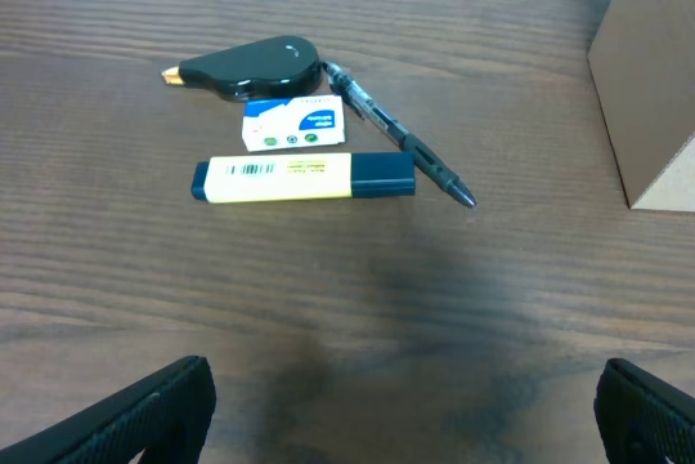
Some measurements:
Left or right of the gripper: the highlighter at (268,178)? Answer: left
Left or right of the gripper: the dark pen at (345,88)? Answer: left
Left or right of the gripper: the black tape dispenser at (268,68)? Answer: left
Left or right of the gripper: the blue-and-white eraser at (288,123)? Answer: left
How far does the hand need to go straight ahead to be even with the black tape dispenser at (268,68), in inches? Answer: 7.9 in
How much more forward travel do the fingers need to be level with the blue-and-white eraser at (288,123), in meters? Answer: 0.165 m
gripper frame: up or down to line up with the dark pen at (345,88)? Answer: up
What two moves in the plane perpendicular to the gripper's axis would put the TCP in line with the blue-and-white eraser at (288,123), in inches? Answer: left: 2.5 in, up: 1.0 in
